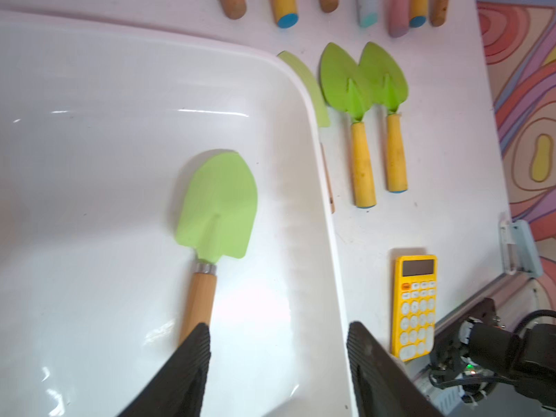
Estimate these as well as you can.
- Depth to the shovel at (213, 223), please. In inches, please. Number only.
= 8.5
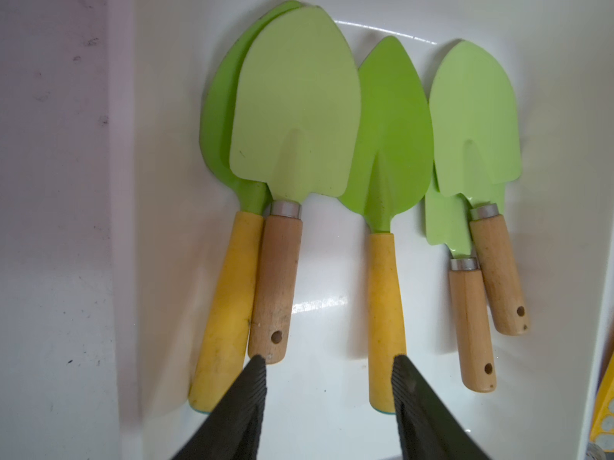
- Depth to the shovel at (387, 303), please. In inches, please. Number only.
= 6.2
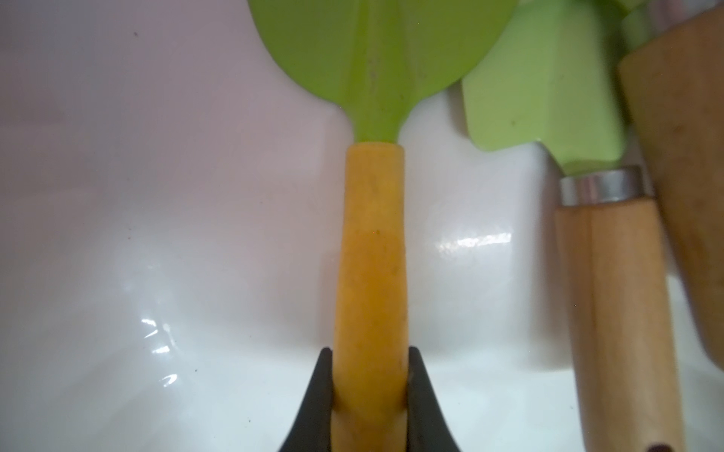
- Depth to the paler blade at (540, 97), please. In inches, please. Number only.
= 2.7
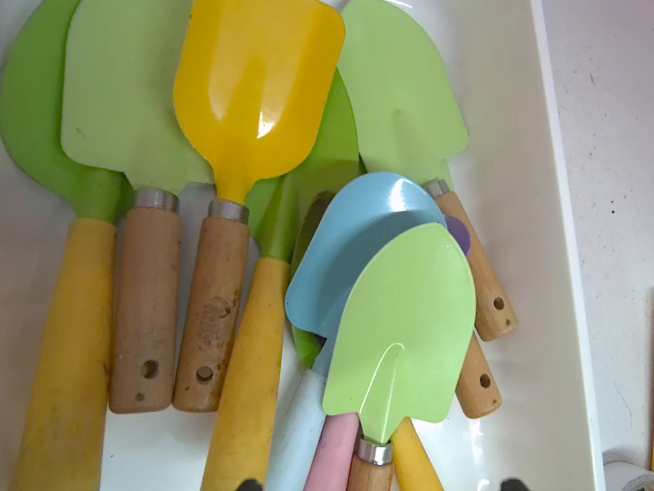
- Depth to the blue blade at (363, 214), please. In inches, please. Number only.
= 7.6
